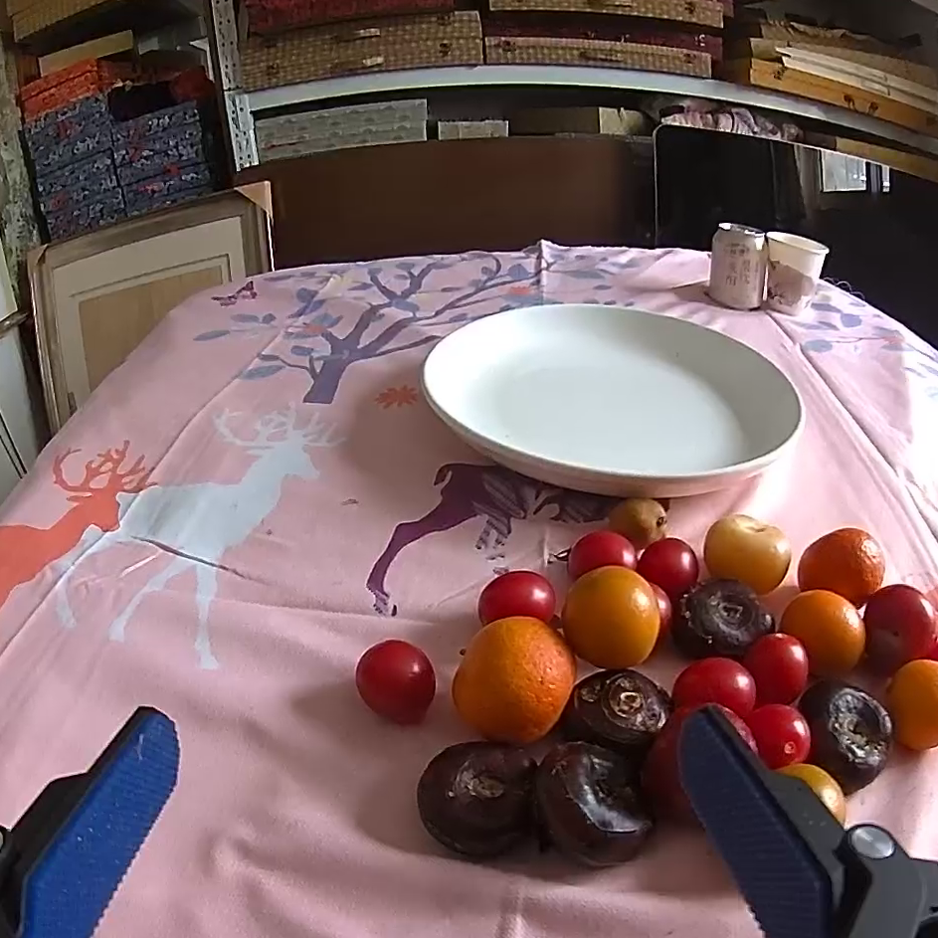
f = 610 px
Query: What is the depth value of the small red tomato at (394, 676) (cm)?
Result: 22.2 centimeters.
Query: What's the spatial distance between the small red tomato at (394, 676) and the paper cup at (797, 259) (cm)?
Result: 62.5 centimeters.
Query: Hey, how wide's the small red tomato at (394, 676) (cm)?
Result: 3.1 centimeters.
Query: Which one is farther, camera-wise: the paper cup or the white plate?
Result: The paper cup.
